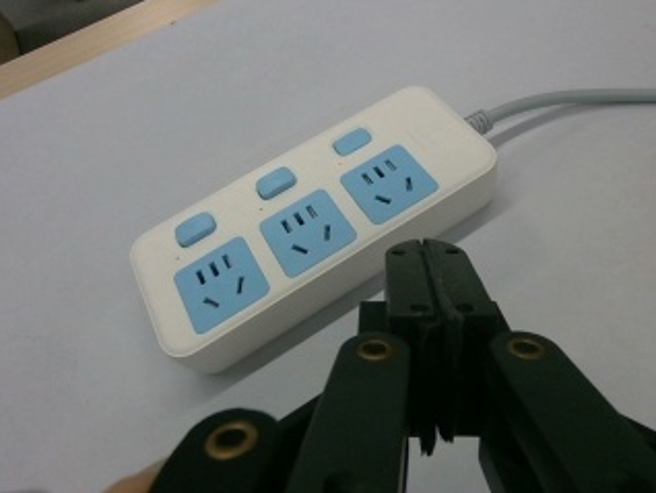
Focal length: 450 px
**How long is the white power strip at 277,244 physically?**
16.3 cm

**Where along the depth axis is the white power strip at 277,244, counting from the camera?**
19.2 cm

